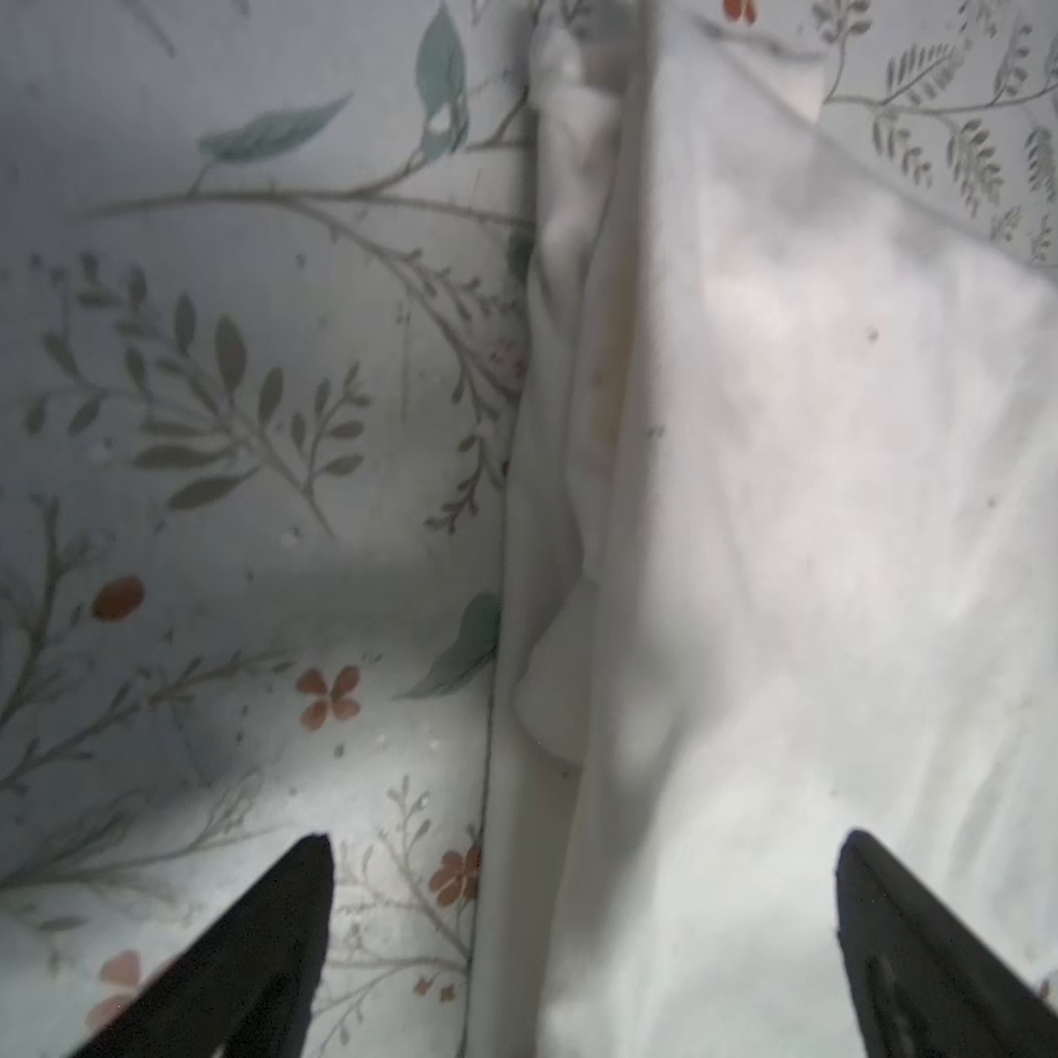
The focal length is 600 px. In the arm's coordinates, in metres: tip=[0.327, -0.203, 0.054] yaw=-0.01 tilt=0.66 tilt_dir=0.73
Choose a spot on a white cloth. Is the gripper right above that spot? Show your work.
White cloth: at (824, 402)
Spot straight below the gripper: (475, 765)
Gap right in the image ≈ 0.068 m
Gap up in the image ≈ 0.076 m
Image right, in the arm's axes = (cos(yaw), sin(yaw)) = (cos(-0.01), sin(-0.01)) = (1.000, -0.010)
Image up, in the arm's axes = (-sin(yaw), cos(yaw)) = (0.010, 1.000)
Move = gap right × image right + gap up × image up = 0.068 × (1.000, -0.010) + 0.076 × (0.010, 1.000) = (0.069, 0.075) m
Target = tip + move = (0.327, -0.203) + (0.069, 0.075) = (0.396, -0.128) m
Distance to move = √(0.069² + 0.075²) = 0.102 m
Lined up (within 0.02 m)? 0.102 ≥ 0.02, so no
